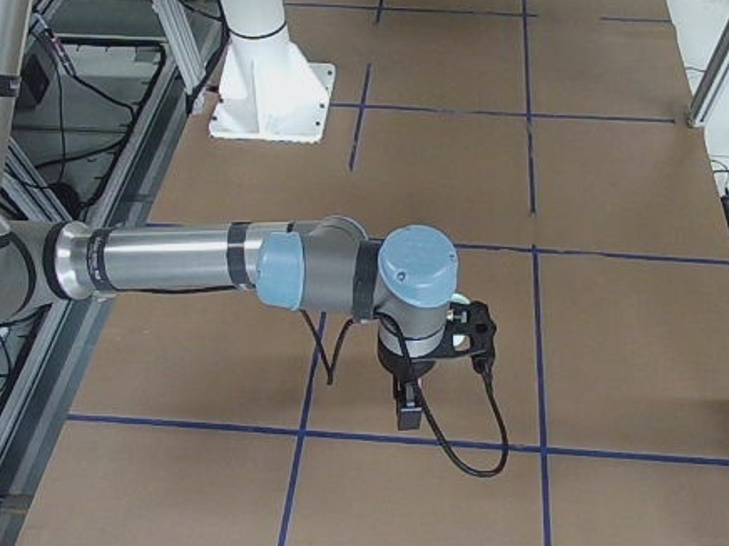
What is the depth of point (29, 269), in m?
0.69
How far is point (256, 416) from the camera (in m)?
1.04
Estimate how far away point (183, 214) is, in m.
1.29
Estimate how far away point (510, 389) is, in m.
1.07
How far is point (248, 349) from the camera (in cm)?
111.2
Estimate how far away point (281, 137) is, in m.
1.41
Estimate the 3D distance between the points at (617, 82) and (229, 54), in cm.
93.0
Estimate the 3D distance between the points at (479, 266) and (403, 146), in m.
0.37
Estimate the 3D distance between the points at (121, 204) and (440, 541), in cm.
193.8
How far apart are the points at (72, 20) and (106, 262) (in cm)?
302.5
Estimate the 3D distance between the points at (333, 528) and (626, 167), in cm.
96.1
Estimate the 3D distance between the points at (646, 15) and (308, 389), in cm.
137.0
